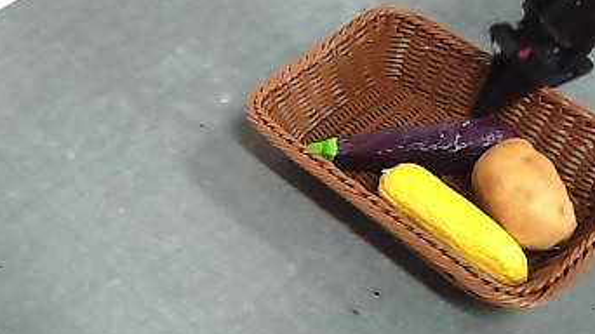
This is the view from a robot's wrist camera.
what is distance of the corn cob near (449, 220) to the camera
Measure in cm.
58.7cm.
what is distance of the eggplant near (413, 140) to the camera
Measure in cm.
65.1cm.
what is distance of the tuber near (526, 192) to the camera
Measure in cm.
59.2cm.
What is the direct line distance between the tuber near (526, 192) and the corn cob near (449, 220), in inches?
2.4in.
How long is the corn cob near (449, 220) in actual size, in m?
0.133m.
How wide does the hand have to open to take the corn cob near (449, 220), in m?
0.038m.
